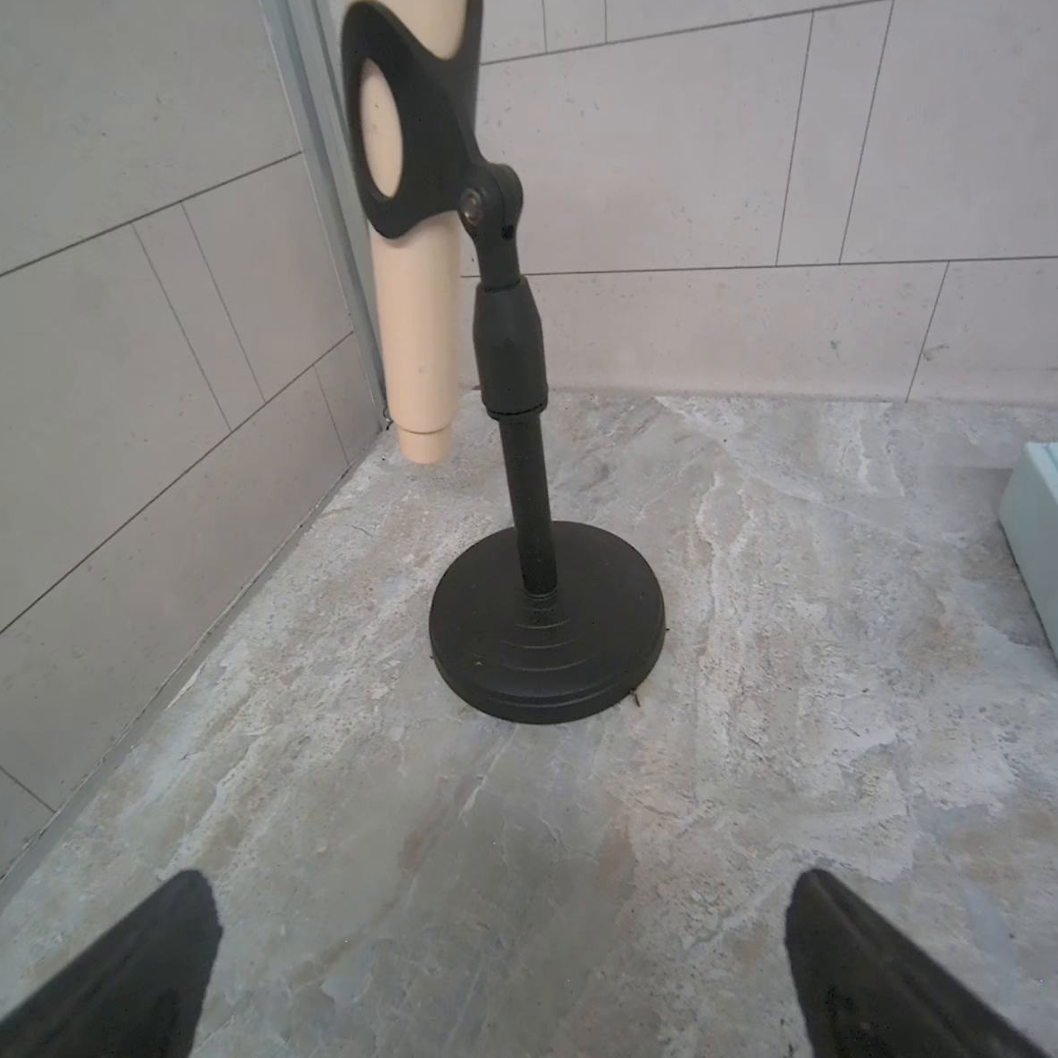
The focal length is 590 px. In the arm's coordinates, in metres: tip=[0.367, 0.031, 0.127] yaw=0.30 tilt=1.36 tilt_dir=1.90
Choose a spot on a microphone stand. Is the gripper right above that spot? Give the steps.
Microphone stand: pixel (543, 627)
Going straight down, the gripper lands: below the picture
Gap right in the picture ≈ 0.009 m
Gap up in the picture ≈ 0.151 m
Picture right, in the arm's axes = (cos(yaw), sin(yaw)) = (cos(0.30), sin(0.30)) = (0.955, 0.296)
Picture up, in the arm's axes = (-sin(yaw), cos(yaw)) = (-0.296, 0.955)
Move = gap right × picture right + gap up × picture up = 0.009 × (0.955, 0.296) + 0.151 × (-0.296, 0.955) = (-0.036, 0.147) m
Goal = tip + move = (0.367, 0.031) + (-0.036, 0.147) = (0.331, 0.178) m
Length of the move = √((-0.036)² + 0.147²) = 0.151 m
Lined up (within 0.02 m)? 0.151 ≥ 0.02, so no
